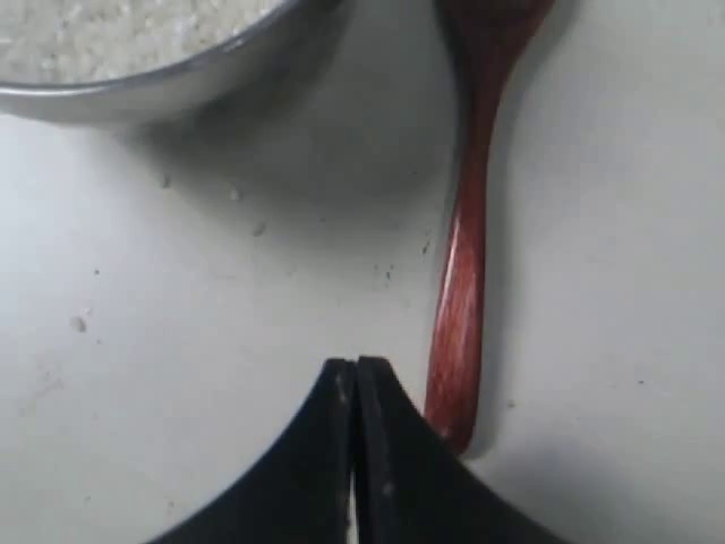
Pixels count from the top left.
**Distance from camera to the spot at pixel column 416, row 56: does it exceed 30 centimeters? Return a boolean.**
False

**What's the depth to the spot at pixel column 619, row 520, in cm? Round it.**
The camera is 16 centimeters from the spot at pixel column 619, row 520.

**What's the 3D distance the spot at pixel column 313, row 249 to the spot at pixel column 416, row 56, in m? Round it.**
Roughly 0.08 meters.

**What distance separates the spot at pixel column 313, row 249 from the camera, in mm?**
Somewhere near 176 millimeters.

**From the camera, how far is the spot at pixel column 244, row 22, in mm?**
Looks like 130 millimeters.

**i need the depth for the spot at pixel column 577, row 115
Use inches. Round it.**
I'd say 7 inches.

